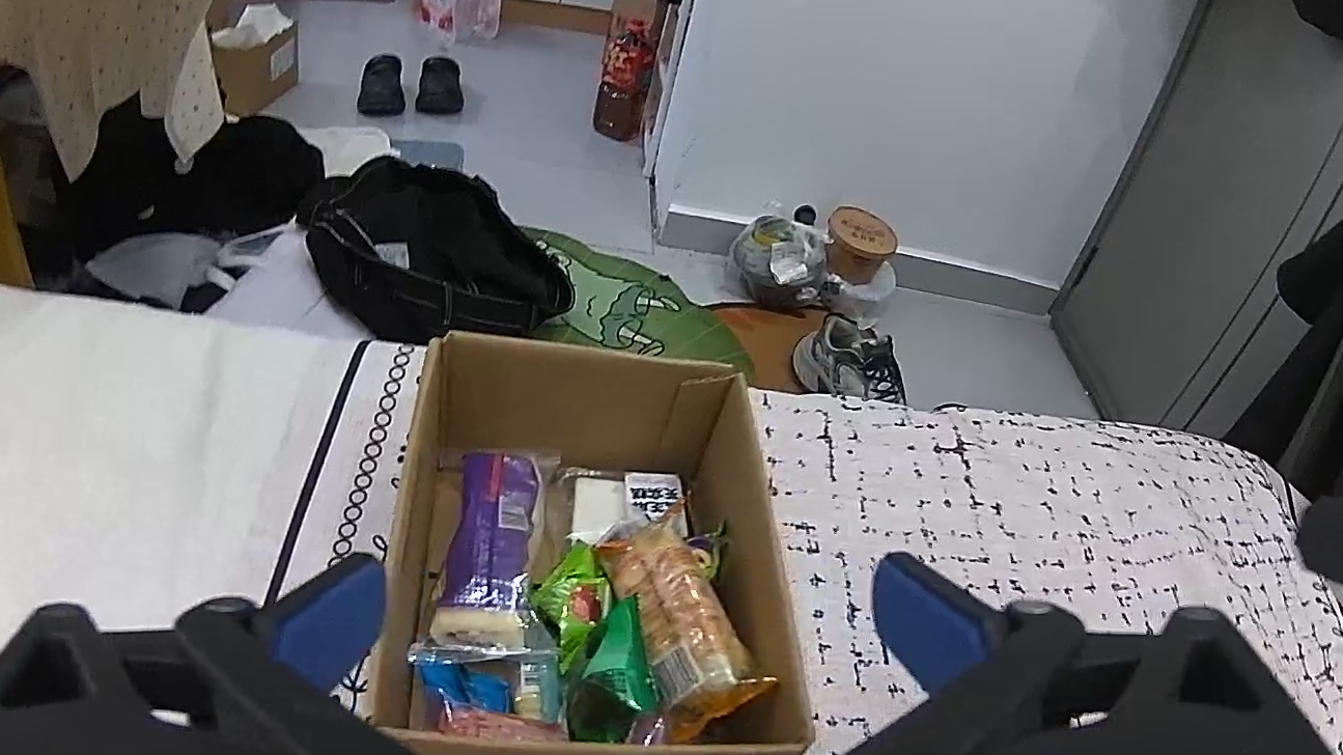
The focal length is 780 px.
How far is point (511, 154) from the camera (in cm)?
166.2
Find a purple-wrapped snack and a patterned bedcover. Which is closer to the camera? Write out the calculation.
Purple-wrapped snack: pixel (486, 566), depth ≈ 33.5 cm
Patterned bedcover: pixel (1126, 525), depth ≈ 47.5 cm
Comparison: 33.5 < 47.5
Closer: purple-wrapped snack
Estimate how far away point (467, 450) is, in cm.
41.1
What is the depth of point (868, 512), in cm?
46.5
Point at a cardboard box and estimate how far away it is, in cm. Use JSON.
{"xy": [596, 408], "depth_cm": 40.1}
